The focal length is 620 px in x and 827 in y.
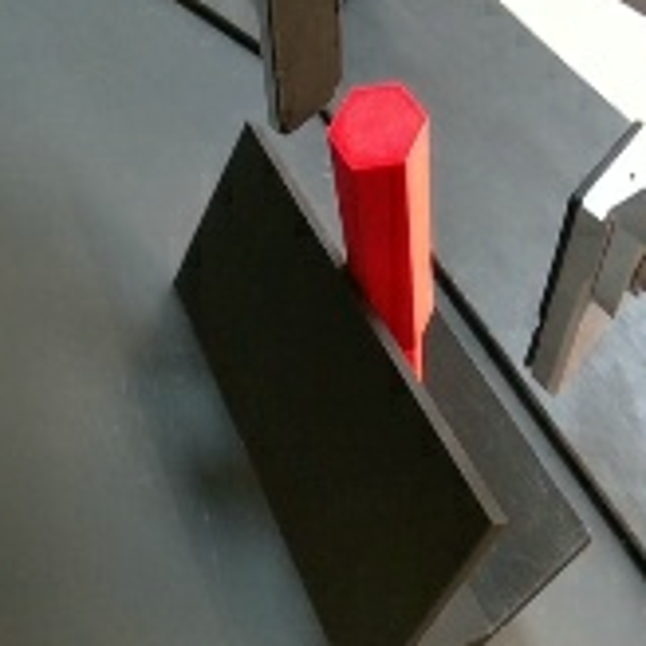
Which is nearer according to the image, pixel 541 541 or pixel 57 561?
pixel 57 561

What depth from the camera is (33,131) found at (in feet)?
0.707

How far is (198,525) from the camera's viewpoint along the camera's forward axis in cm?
14.8

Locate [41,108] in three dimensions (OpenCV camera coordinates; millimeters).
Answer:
(-100, -57, 229)

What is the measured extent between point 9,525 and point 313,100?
0.098 m

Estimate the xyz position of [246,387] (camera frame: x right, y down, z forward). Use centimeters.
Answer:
(-2.2, 1.4, 17.9)

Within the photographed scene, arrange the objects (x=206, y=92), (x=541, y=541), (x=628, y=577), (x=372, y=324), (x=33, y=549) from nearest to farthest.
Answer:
(x=33, y=549) < (x=372, y=324) < (x=541, y=541) < (x=628, y=577) < (x=206, y=92)

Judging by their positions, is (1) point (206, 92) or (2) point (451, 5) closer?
(1) point (206, 92)

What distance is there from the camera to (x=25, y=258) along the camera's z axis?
0.172 m

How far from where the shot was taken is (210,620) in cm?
13.3

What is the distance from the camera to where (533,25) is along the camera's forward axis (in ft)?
2.053

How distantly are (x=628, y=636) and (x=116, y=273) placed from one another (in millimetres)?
232

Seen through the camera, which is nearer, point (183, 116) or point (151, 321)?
point (151, 321)

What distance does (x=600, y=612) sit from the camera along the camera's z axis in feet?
0.825

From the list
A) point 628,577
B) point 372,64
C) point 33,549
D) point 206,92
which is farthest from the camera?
point 372,64

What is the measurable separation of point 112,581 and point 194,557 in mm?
21

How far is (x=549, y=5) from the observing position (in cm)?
62.0

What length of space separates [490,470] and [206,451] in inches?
3.70

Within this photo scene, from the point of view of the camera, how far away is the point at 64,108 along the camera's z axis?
0.790ft

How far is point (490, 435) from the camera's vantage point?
0.207 metres

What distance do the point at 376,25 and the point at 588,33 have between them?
0.220 meters

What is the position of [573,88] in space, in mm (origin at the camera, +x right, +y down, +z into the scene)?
(205, -144, 490)

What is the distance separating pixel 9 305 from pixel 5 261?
0.013 metres
